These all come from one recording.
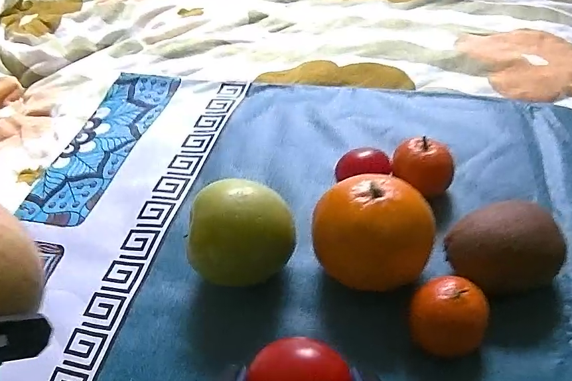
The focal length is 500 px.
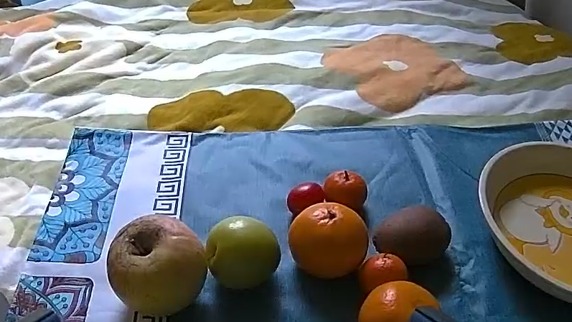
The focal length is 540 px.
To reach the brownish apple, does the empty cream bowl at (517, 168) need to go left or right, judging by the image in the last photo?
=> left
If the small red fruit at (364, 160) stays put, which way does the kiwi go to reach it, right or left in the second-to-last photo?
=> left
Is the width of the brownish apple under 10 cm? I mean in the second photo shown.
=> yes
